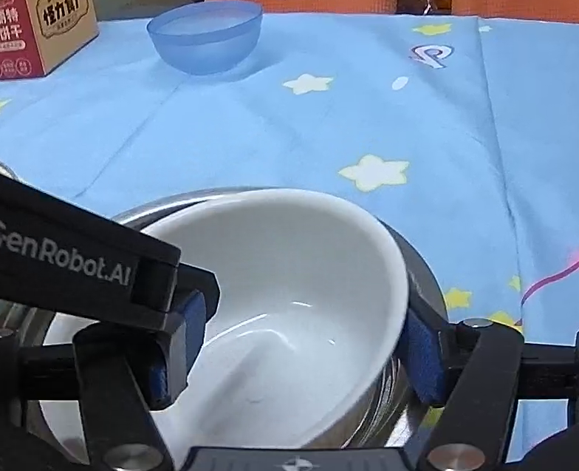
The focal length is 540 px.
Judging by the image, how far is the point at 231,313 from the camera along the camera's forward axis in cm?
17.5

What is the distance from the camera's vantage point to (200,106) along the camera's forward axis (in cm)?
39.4

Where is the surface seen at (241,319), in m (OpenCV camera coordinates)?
(-0.015, 0.027, 0.174)

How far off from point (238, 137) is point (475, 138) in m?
0.15

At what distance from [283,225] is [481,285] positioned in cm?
10.8

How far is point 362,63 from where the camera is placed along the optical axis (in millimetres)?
431

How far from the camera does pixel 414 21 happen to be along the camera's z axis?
1.652ft

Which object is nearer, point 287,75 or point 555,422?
point 555,422

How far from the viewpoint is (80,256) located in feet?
0.27

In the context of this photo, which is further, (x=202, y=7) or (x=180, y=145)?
(x=202, y=7)

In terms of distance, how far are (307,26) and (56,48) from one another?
0.26 metres

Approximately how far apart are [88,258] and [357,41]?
1.438 ft

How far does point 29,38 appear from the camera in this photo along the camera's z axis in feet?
1.52

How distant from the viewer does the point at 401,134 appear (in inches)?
13.17

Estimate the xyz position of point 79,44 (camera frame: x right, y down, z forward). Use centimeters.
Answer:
(-22.9, -20.1, 54.2)

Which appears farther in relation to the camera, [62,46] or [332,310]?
[62,46]

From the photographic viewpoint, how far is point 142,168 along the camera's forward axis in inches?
13.16

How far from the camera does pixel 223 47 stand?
414 mm

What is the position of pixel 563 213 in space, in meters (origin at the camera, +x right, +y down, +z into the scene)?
(0.140, -0.008, 0.258)

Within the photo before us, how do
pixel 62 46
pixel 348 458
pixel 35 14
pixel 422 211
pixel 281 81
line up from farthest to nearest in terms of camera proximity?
pixel 62 46 → pixel 35 14 → pixel 281 81 → pixel 422 211 → pixel 348 458

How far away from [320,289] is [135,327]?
8.1 cm

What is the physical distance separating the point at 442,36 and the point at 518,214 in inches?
10.51

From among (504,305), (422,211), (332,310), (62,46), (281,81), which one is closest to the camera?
(332,310)
